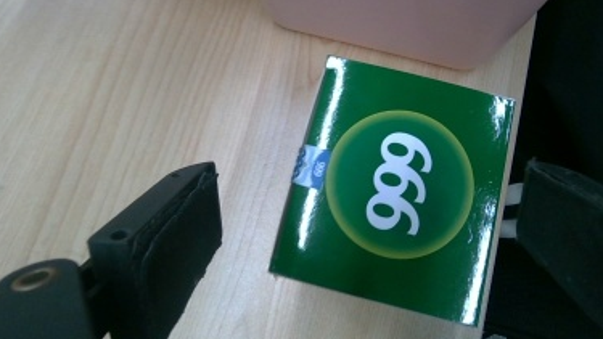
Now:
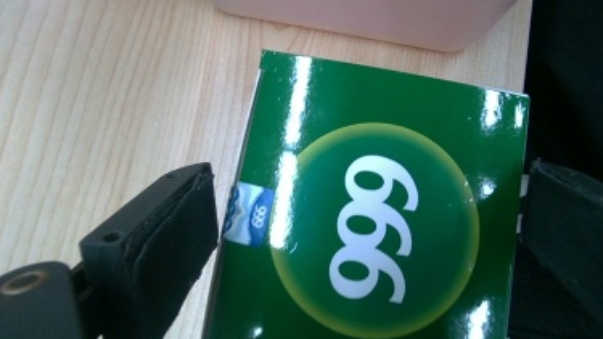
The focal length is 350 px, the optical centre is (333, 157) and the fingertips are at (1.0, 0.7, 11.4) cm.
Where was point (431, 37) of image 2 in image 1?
[448, 57]
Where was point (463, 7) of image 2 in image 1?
[474, 33]
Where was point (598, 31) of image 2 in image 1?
[587, 61]
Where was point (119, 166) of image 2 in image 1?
[189, 143]
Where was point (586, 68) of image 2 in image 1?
[575, 90]
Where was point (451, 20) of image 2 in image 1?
[464, 43]
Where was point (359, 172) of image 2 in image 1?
[391, 143]
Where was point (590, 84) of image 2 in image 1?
[579, 104]
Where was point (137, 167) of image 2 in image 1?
[203, 145]
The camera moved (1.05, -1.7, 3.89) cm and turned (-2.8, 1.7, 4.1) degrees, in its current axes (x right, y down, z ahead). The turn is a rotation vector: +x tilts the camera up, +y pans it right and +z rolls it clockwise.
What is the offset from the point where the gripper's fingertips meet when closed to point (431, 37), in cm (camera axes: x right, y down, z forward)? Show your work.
Match in image 1: (448, 57)
Lens distortion: small
Corrected for the turn = (448, 57) rotated by (2.8, -1.7, -4.1) degrees = (430, 32)
Disparity in y = 32 - 37 = -5 px, too small to triangulate
Depth by eye ~ 16.8 cm
Right of the camera = (x - centre x) * depth / focal length = (431 - 333) * 16.8 / 350 = 4.7 cm
Down from the camera = (y - centre y) * depth / focal length = (37 - 157) * 16.8 / 350 = -5.8 cm
Offset = (right, down, depth) - fingertips = (4.7, -5.8, 16.8) - (1.0, 0.7, 11.4) = (3.7, -6.5, 5.4) cm
Would the fingertips close on that exact spot? no
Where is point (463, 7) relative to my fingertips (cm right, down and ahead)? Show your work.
Match in image 1: (474, 33)
Lens distortion: small
Corrected for the turn = (474, 33) rotated by (2.8, -1.7, -4.1) degrees = (455, 5)
Disparity in x = 455 - 463 = -8 px, too small to triangulate
Depth by eye ~ 14.1 cm
Right of the camera = (x - centre x) * depth / focal length = (463 - 333) * 14.1 / 350 = 5.2 cm
Down from the camera = (y - centre y) * depth / focal length = (7 - 157) * 14.1 / 350 = -6.0 cm
Offset = (right, down, depth) - fingertips = (5.2, -6.0, 14.1) - (1.0, 0.7, 11.4) = (4.2, -6.7, 2.7) cm
Would the fingertips close on that exact spot? no
